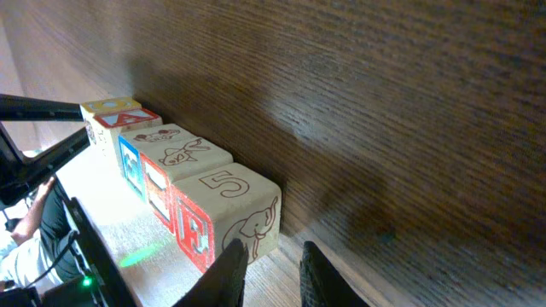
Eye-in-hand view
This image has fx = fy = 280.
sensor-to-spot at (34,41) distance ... 0.407 metres
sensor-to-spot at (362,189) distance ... 0.085 metres
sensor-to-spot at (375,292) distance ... 0.091 metres
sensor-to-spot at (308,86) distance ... 0.089 metres
